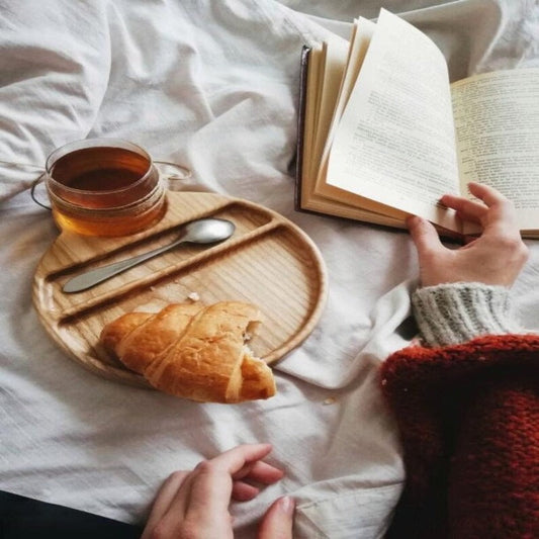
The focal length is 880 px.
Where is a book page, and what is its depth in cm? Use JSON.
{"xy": [399, 125], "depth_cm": 79.3}
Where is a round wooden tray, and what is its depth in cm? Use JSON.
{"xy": [183, 272], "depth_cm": 71.4}
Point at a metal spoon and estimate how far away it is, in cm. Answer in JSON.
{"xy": [187, 235], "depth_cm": 73.1}
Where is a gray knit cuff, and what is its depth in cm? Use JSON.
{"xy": [462, 312], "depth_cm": 68.0}
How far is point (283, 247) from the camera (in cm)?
74.3
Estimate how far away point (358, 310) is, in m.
0.716
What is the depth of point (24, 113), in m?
0.748
